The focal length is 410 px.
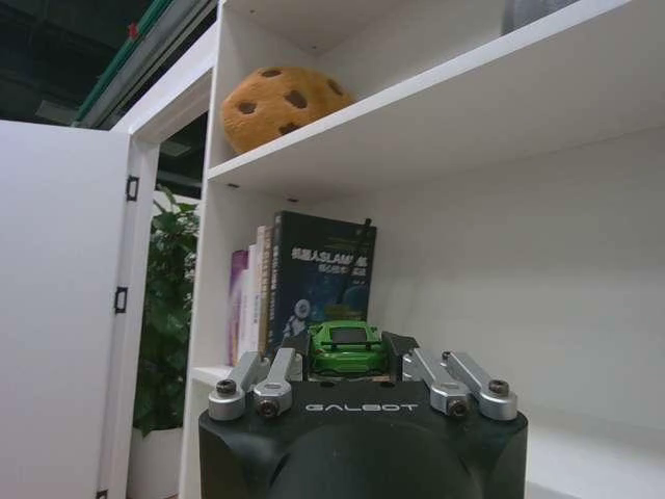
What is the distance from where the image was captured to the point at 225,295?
74.0 cm

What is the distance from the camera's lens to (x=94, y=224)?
185.9cm

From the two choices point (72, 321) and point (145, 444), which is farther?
point (145, 444)

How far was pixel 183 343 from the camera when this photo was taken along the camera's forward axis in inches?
96.15

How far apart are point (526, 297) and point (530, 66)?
0.298m

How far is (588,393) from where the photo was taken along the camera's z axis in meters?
0.464

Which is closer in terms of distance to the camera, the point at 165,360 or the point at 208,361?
the point at 208,361

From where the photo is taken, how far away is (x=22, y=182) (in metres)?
1.732

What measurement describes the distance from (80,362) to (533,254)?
75.92 inches

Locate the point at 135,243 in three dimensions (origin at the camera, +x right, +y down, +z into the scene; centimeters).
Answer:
(-92.4, -3.7, 196.1)

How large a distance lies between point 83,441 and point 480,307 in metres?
1.925

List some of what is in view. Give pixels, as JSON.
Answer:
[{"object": "green toy car", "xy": [347, 346]}]

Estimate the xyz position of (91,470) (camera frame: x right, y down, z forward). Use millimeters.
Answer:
(-1042, 973, 1791)

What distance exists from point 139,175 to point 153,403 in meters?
1.336

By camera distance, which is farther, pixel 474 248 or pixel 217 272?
pixel 217 272

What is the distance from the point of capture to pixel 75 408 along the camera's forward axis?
5.825ft

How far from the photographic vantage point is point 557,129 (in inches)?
17.87

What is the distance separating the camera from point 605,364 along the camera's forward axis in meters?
0.455
